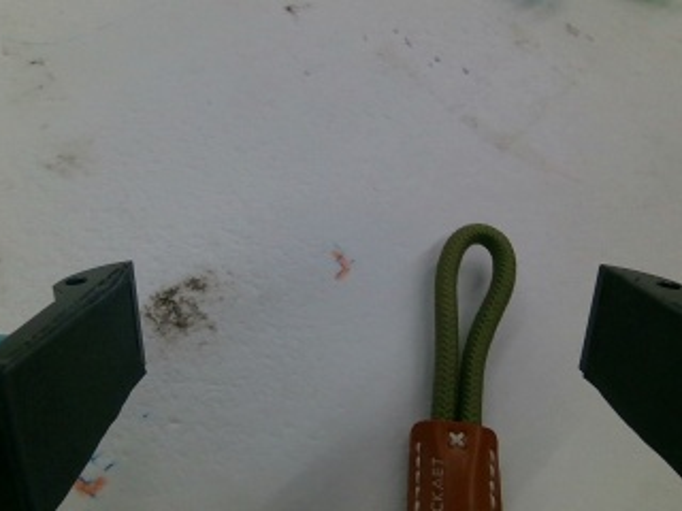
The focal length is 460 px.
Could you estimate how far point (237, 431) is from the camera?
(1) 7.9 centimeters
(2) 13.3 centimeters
2

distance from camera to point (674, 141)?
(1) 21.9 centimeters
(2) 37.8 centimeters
1

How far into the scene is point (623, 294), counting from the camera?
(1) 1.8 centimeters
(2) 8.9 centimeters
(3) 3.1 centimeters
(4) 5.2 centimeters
2

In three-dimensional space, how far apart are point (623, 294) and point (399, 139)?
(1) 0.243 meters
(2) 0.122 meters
2

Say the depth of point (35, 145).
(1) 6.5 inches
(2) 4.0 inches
1

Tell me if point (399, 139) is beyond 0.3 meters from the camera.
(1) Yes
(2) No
2

